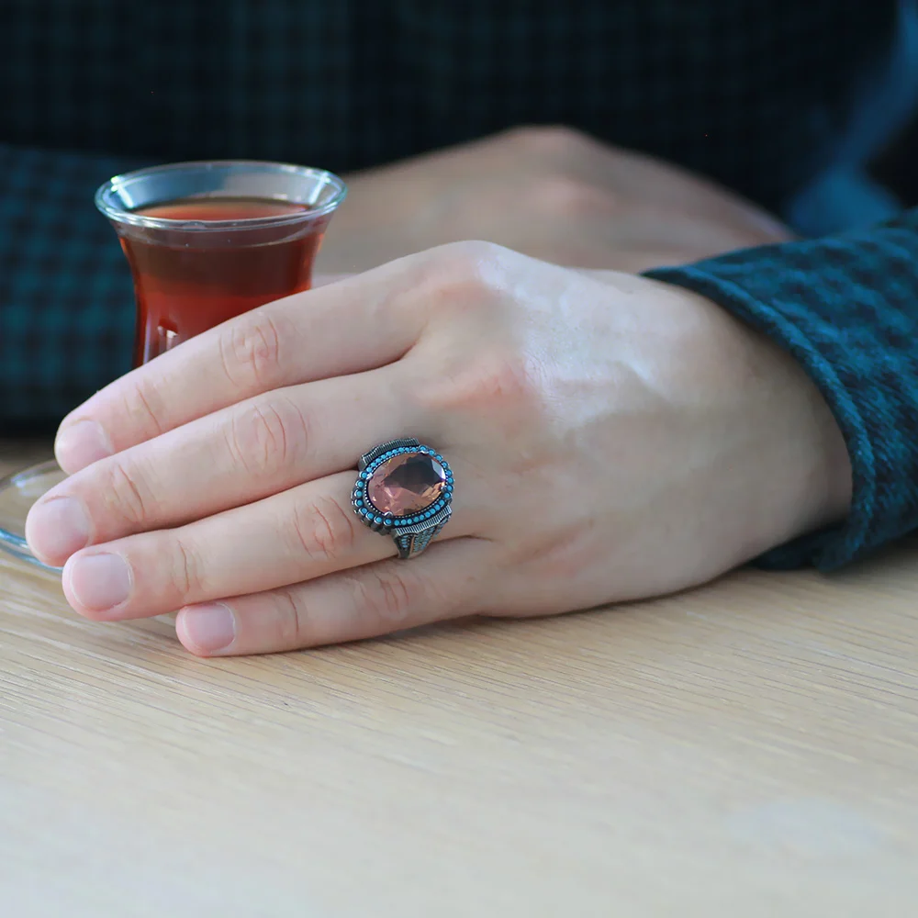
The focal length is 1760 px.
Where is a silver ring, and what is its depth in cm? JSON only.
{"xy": [404, 493], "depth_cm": 39.2}
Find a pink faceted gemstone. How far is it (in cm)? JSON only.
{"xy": [407, 484], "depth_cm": 39.1}
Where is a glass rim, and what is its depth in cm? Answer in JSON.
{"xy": [217, 224], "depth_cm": 39.6}
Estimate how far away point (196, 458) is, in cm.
39.5
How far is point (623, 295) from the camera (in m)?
0.434
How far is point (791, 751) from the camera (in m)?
0.364
